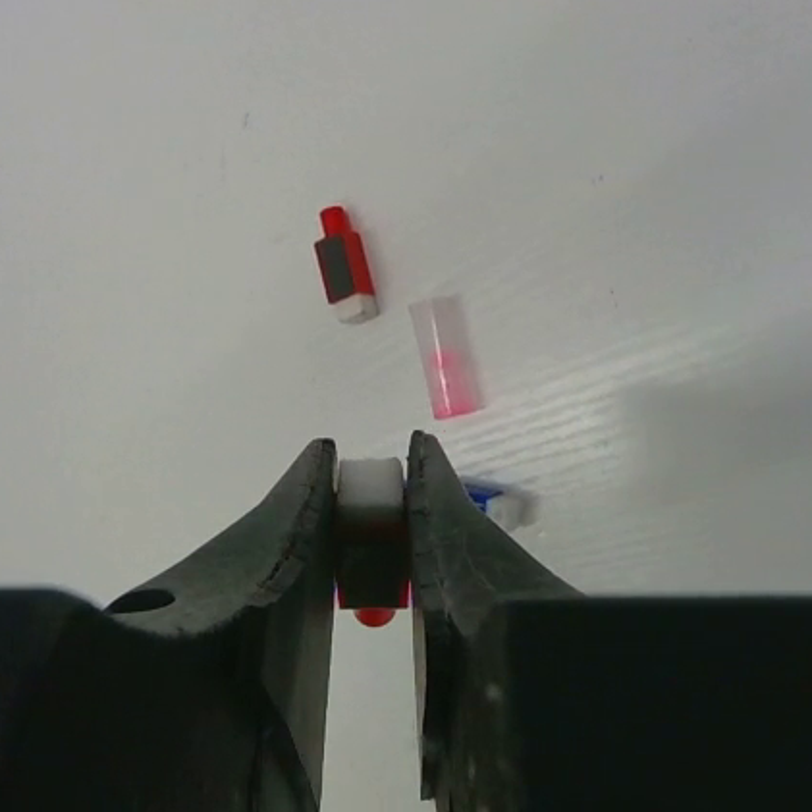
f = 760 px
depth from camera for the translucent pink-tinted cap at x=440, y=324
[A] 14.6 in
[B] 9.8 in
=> [B]
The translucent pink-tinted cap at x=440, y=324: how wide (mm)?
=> 16 mm
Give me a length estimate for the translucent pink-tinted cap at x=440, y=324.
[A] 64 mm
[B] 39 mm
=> [B]
